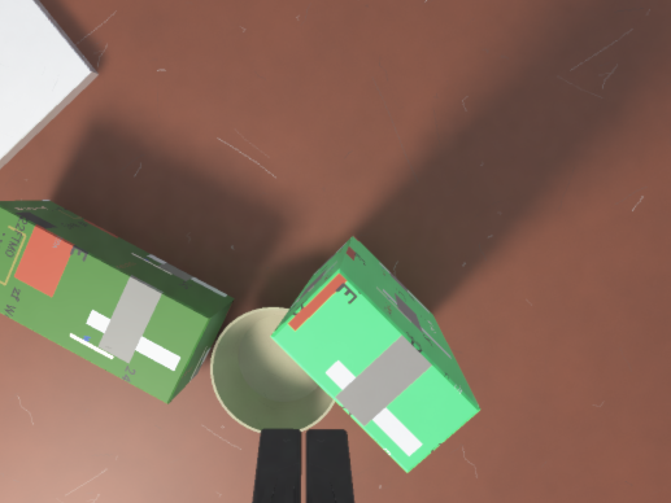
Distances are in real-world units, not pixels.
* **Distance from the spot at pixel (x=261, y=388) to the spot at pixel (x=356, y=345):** 14.8cm
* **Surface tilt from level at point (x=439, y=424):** 0 deg
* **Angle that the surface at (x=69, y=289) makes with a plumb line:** 90 deg
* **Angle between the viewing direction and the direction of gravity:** 7 deg
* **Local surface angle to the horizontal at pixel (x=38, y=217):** 89 deg
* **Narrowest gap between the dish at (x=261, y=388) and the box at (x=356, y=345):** 1.1cm
